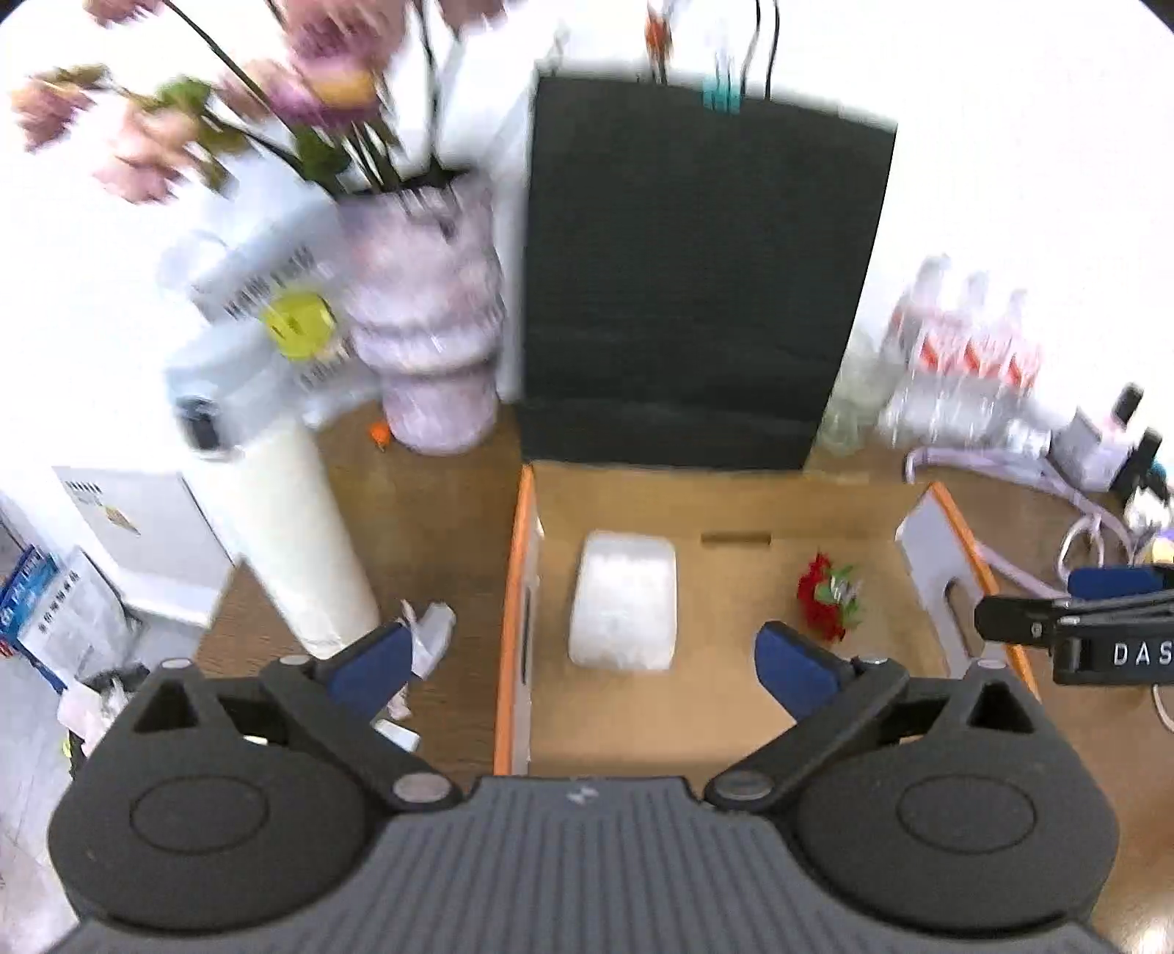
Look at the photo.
Prompt: Tell me the width of the white plastic container in the real world.
Response: About 6.6 centimeters.

Prompt: What's the z-distance of the crumpled white scrap from the camera?
Response: Depth: 35.7 centimeters.

Prompt: Let me know the length of the white plastic container.
Response: Probably 9.3 centimeters.

Prompt: Tell me the distance from the camera to the white plastic container.
Response: Maybe 33.6 centimeters.

